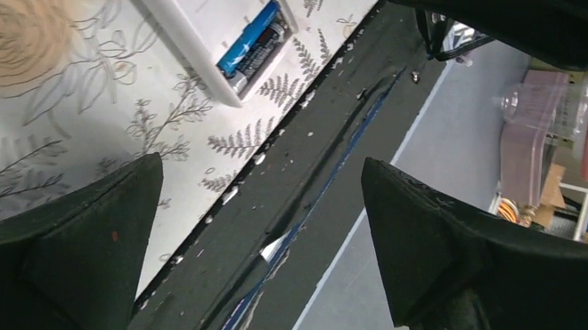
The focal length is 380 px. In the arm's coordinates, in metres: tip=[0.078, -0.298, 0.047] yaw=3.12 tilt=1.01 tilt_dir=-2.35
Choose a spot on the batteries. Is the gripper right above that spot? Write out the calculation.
Batteries: at (249, 42)
Where the gripper would land: (201, 149)
Error right in the picture ≈ 0.015 m
Error up in the picture ≈ 0.048 m
Picture right, in the arm's axes = (cos(yaw), sin(yaw)) = (cos(3.12), sin(3.12)) = (-1.000, 0.022)
Picture up, in the arm's axes = (-sin(yaw), cos(yaw)) = (-0.022, -1.000)
Move = error right × picture right + error up × picture up = 0.015 × (-1.000, 0.022) + 0.048 × (-0.022, -1.000) = (-0.016, -0.048) m
Goal = tip + move = (0.078, -0.298) + (-0.016, -0.048) = (0.062, -0.346) m
Distance to move = √((-0.016)² + (-0.048)²) = 0.051 m
Lined up (within 0.02 m)? 0.051 ≥ 0.02, so no
